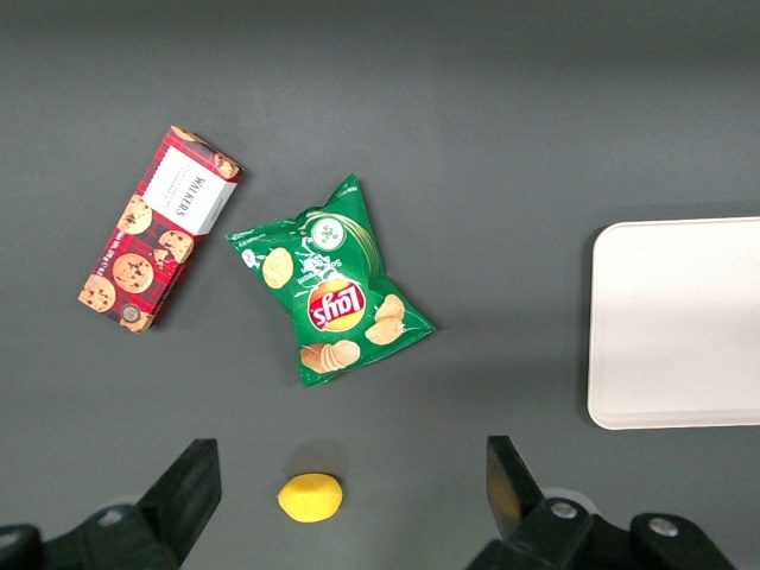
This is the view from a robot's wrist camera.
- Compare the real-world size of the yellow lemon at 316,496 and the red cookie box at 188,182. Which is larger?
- The red cookie box.
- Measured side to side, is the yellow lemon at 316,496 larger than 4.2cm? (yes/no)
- Yes.
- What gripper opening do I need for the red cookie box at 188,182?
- 8.1cm.
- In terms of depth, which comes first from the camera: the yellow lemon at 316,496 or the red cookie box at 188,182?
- The red cookie box.
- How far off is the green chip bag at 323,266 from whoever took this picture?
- 49.1cm.
